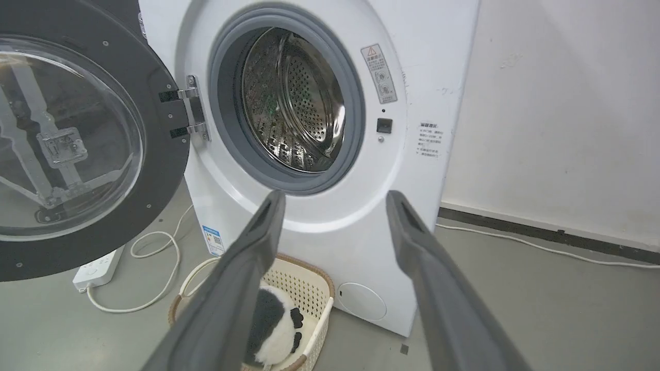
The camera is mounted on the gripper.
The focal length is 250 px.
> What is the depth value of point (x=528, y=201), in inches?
31.3
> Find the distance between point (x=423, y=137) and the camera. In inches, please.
13.5
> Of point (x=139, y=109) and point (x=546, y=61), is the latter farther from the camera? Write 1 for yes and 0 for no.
1
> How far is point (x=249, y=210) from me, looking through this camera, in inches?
23.2
